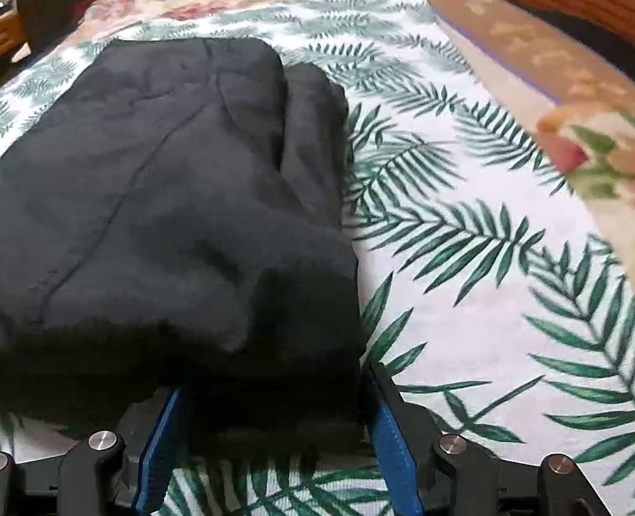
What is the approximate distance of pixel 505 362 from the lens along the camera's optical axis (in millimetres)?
133

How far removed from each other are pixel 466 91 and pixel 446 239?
22.6 cm

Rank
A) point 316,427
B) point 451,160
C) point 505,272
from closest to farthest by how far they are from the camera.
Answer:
point 316,427 → point 505,272 → point 451,160

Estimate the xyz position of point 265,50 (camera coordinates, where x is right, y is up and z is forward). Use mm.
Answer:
(-31, 137, 225)

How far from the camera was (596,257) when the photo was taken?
0.515ft

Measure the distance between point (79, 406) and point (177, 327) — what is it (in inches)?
3.25

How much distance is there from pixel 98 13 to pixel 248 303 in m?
1.745

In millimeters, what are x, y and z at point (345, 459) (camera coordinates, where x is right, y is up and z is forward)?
(11, -67, 116)

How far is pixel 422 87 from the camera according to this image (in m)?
0.346

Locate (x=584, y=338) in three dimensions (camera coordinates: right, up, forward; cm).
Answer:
(11.2, -3.2, 13.0)

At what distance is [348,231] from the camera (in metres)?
0.206

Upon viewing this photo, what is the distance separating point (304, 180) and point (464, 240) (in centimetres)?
8.8

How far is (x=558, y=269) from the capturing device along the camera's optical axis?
0.522 feet

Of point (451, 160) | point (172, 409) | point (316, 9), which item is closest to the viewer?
point (172, 409)

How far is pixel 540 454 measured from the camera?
4.09 inches

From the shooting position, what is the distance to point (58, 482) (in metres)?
0.055

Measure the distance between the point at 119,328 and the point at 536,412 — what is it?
0.464ft

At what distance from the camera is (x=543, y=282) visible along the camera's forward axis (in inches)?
6.14

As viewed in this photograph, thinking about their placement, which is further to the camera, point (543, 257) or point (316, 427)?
point (543, 257)

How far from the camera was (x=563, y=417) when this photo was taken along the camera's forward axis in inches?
4.34

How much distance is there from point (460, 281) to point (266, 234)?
0.098 m

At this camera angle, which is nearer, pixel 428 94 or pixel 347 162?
pixel 347 162

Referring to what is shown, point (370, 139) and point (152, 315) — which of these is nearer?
point (152, 315)
